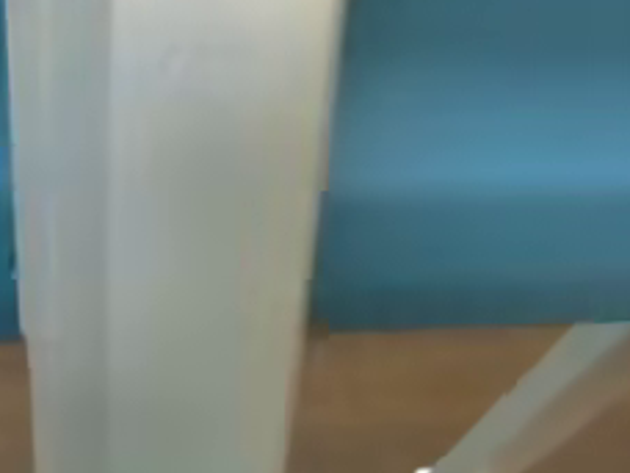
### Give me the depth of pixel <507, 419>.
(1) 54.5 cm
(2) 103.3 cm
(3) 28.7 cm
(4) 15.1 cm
(3) 28.7 cm

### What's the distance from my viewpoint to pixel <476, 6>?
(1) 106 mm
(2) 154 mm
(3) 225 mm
(1) 106 mm

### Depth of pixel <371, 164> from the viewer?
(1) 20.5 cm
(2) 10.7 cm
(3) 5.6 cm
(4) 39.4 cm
(2) 10.7 cm

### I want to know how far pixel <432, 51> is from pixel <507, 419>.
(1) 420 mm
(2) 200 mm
(2) 200 mm

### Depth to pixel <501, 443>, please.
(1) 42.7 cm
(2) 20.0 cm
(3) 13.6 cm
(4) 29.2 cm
(4) 29.2 cm

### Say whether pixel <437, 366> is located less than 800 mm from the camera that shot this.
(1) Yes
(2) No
(1) Yes

